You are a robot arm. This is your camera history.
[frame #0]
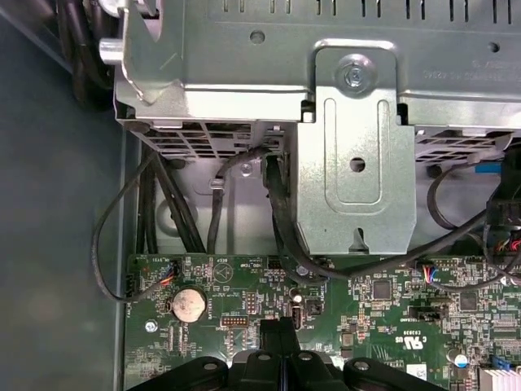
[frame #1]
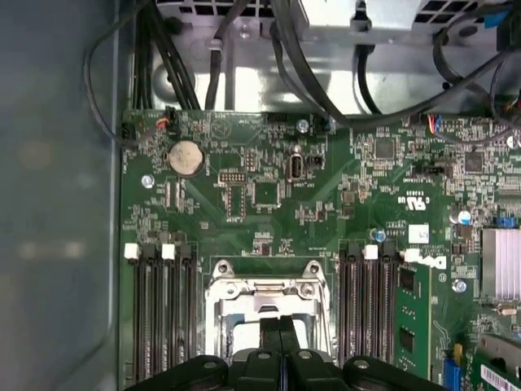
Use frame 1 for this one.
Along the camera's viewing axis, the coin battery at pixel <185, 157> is 0.192 m out.
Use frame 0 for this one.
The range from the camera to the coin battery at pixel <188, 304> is 0.196 m.
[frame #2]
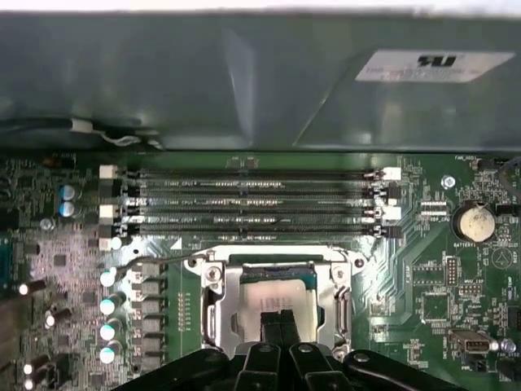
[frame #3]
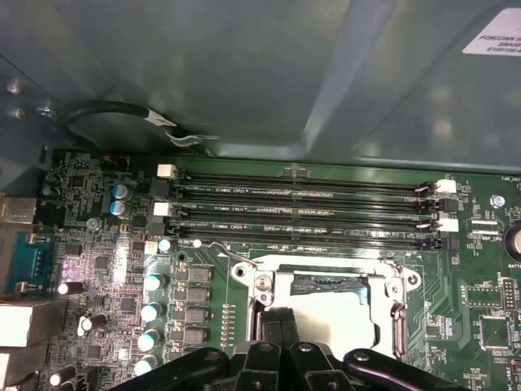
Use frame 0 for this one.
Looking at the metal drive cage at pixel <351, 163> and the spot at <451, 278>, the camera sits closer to the metal drive cage at pixel <351, 163>.
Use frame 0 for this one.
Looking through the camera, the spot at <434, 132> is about 0.143 m away.
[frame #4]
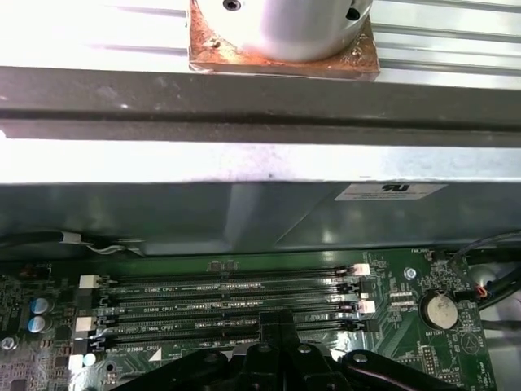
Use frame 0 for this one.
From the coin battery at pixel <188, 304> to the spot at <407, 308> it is 0.140 m.
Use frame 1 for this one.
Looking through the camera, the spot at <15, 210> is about 0.111 m away.
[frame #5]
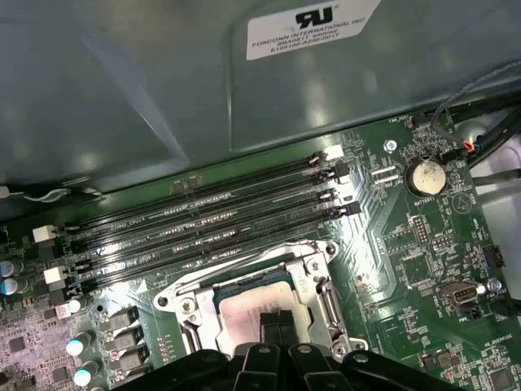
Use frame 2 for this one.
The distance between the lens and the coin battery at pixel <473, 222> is 0.179 m.
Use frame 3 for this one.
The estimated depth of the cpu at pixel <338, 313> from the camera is 0.165 m.
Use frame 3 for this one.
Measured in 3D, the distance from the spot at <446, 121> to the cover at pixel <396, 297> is 0.092 m.
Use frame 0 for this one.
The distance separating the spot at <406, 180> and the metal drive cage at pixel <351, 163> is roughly 0.023 m.
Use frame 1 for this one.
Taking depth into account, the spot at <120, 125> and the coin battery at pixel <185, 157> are 0.045 m apart.
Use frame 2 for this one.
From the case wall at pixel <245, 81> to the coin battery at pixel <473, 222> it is 0.160 m.
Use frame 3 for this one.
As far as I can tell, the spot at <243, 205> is 0.180 m from the camera.
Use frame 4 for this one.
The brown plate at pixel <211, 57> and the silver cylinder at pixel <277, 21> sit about 0.056 m from each other.
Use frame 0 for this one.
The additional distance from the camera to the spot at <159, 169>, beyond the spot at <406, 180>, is 0.081 m.
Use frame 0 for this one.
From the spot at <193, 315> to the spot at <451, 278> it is 0.169 m.
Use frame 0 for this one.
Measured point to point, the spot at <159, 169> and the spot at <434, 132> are 0.158 m apart.
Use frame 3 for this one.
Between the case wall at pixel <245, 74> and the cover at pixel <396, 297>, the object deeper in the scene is the cover.
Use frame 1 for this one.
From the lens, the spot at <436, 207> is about 0.203 m away.
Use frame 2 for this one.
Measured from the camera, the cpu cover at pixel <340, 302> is 0.178 m away.
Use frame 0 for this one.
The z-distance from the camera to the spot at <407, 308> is 0.208 m.
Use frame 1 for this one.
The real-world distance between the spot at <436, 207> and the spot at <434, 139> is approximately 0.044 m.
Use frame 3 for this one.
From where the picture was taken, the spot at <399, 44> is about 0.087 m away.
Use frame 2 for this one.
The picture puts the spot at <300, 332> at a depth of 0.174 m.
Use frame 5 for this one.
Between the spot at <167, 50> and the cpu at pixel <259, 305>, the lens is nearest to the spot at <167, 50>.
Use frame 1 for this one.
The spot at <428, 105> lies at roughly 0.192 m from the camera.
